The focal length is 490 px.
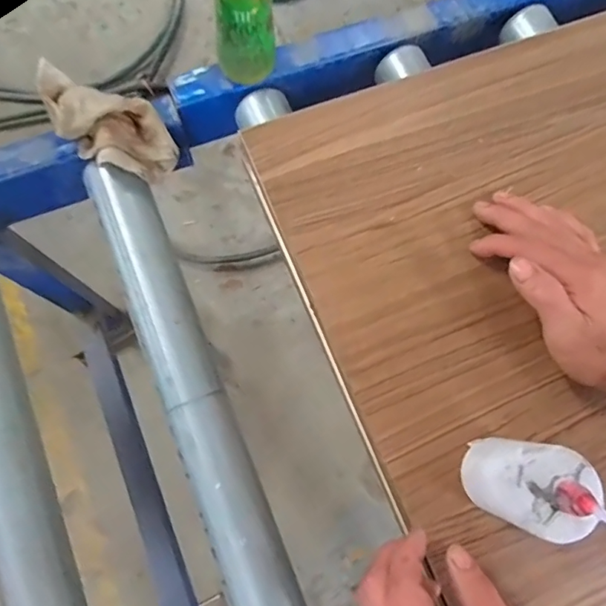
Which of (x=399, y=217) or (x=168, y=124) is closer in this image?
(x=399, y=217)

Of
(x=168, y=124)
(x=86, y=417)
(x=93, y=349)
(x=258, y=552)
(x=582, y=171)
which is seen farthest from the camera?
(x=86, y=417)

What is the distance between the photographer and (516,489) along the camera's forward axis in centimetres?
28.1

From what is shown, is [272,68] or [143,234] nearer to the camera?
[143,234]

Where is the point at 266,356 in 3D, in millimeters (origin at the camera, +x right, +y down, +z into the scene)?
(-75, 112, 1014)

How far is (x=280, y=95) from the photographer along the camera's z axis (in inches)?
20.05

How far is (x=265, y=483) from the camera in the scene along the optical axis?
94.3 centimetres

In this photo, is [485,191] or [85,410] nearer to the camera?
[485,191]

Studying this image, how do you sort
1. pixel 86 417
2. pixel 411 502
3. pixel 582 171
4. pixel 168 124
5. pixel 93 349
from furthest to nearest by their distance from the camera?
1. pixel 86 417
2. pixel 93 349
3. pixel 168 124
4. pixel 582 171
5. pixel 411 502

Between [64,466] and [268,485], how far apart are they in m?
0.402

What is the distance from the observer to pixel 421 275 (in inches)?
15.91

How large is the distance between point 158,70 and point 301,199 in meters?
0.927

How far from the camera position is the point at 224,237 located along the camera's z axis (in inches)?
43.88

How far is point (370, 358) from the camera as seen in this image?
379 millimetres

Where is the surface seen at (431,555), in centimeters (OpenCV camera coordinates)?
(9.3, 18.2, 35.2)

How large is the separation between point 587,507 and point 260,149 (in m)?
0.348

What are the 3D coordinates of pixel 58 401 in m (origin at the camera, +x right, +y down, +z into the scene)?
(-0.508, 0.204, 1.012)

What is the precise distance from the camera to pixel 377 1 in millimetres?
1299

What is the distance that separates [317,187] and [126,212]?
186 millimetres

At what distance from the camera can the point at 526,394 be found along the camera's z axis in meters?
0.382

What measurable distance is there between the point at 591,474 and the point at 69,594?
15.52 inches

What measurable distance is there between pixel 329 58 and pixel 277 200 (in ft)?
0.718

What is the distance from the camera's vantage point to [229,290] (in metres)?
1.057
